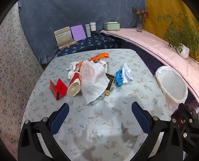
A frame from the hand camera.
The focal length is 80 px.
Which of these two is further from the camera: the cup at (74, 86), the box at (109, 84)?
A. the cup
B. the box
B.
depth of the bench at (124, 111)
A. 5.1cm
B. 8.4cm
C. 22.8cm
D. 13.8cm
C.
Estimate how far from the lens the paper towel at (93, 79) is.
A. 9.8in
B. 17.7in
A.
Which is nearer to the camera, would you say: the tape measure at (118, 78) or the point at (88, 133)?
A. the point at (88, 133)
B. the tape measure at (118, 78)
A.
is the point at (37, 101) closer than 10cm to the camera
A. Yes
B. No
B.
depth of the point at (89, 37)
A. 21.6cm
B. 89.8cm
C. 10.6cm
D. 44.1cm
B.
